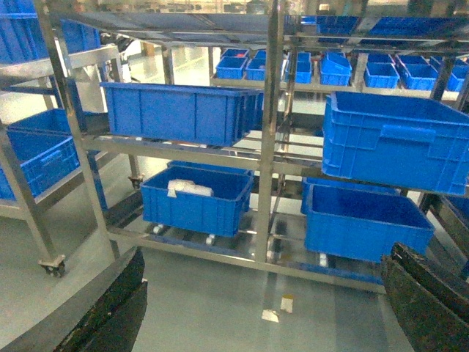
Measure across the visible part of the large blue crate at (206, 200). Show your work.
Physical size ≈ 42.0 cm
Edges: (141, 190), (243, 207)
Size in the image = sqrt((243 - 141)^2 + (207 - 190)^2) = 103 px
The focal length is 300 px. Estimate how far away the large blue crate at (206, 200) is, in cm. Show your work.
Distance = focal length * physical size / size in the image = 300 * 42.0 / 103 = 122.3 cm
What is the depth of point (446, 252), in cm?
113.8
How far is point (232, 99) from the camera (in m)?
0.883
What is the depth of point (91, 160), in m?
1.060
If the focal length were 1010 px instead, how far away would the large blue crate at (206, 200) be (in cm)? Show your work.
Distance = focal length * physical size / size in the image = 1010 * 42.0 / 103 = 411.8 cm
